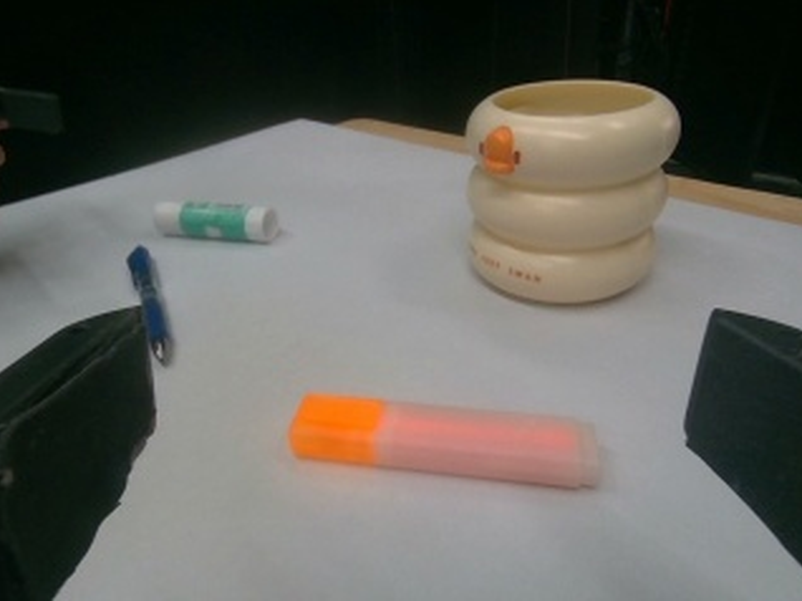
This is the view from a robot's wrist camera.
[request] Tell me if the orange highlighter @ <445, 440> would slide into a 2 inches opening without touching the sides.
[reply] Yep.
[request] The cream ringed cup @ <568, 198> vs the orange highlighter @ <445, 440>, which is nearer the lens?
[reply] The nearer to the camera, of the cream ringed cup @ <568, 198> and the orange highlighter @ <445, 440>, is the orange highlighter.
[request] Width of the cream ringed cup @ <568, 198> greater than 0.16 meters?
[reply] Nope.
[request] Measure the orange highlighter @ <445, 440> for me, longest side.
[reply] In real life, the orange highlighter @ <445, 440> is about 113 millimeters long.
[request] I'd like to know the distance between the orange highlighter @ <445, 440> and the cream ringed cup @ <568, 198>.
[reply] Between the orange highlighter @ <445, 440> and the cream ringed cup @ <568, 198>, the distance is 134 millimeters.
